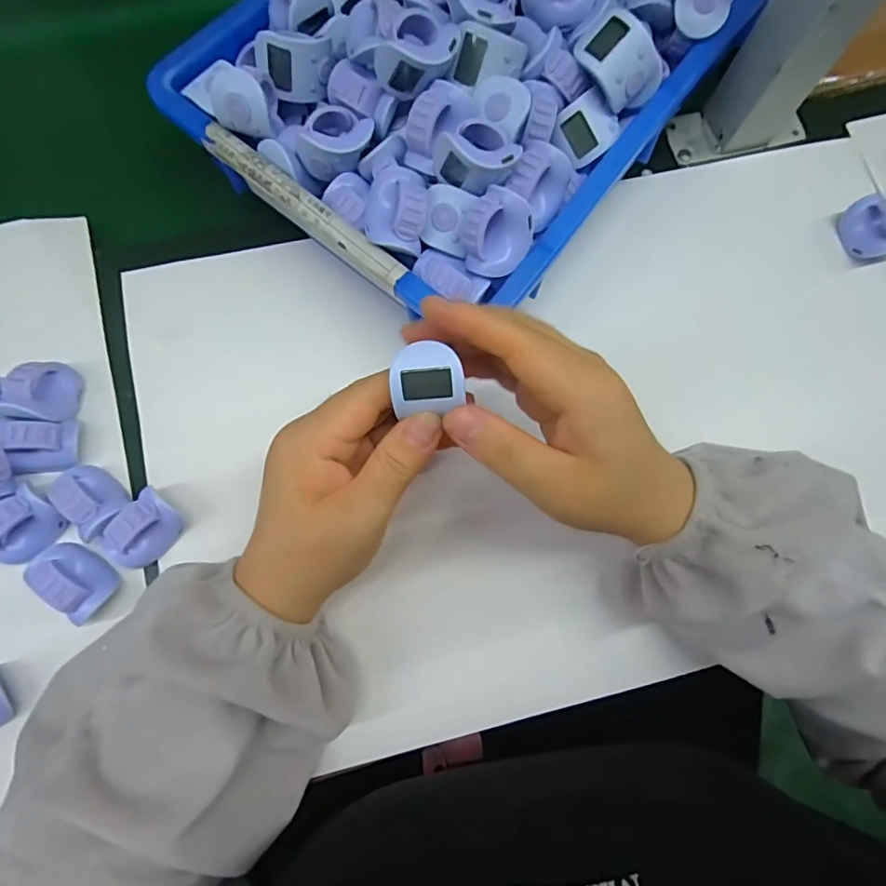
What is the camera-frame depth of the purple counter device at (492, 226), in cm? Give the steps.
Opposite edges: (496, 185), (496, 278)
Actual span across the line of sight ≈ 4.7 cm
Span in the image = 278 - 185 = 93 px
Focal length ≈ 520 px
Distance from the camera = focal length × actual span / span in the image = 520 × 4.7 / 93 = 26.3 cm
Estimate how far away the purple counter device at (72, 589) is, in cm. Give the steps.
Opposite edges: (41, 553), (102, 608)
Actual span across the line of sight ≈ 4.3 cm
Span in the image = √((102 - 41)² + (608 - 553)²) = 82 px
Distance from the camera = focal length × actual span / span in the image = 520 × 4.3 / 82 = 27.3 cm
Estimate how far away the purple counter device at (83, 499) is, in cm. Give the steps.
Opposite edges: (62, 472), (110, 520)
Actual span across the line of sight ≈ 3.7 cm
Span in the image = √((110 - 62)² + (520 - 472)²) = 68 px
Distance from the camera = focal length × actual span / span in the image = 520 × 3.7 / 68 = 28.3 cm
